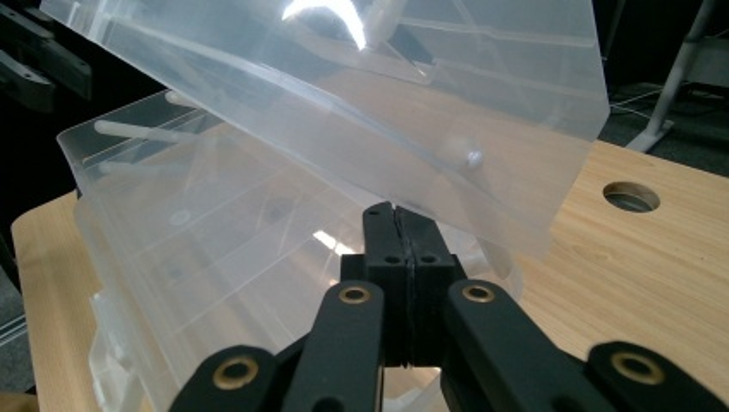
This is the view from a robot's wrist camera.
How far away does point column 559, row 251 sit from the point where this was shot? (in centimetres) I'd estimate 33.8 cm.
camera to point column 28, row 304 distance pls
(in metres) It's about 0.373 m away.
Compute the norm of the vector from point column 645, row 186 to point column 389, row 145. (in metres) ~0.409 m
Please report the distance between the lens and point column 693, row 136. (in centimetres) Its depth is about 145.7 cm.
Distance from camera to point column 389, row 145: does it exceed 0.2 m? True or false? False
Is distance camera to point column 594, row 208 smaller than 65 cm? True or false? True
